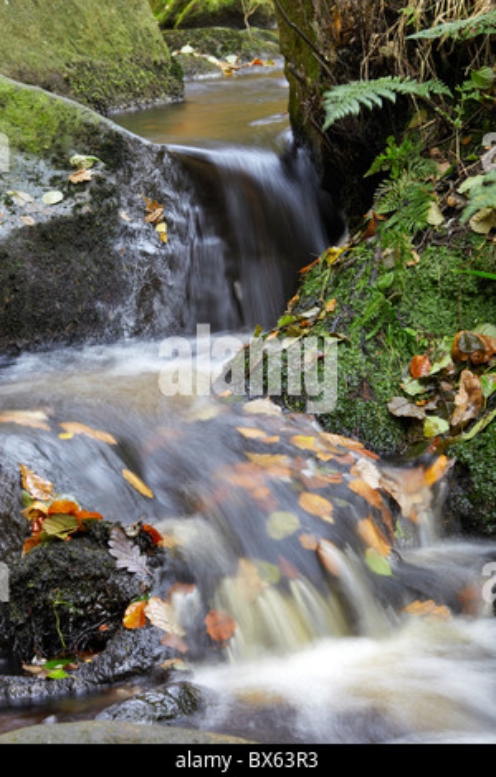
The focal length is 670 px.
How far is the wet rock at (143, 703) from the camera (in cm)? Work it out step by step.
Endpoints: (96, 719), (193, 687)
True size ≈ 31.1 cm
Apparent size = √((193 - 96)² + (719 - 687)²) = 102 px
Distance = focal length × true size / apparent size = 670 × 31.1 / 102 = 204.3 cm
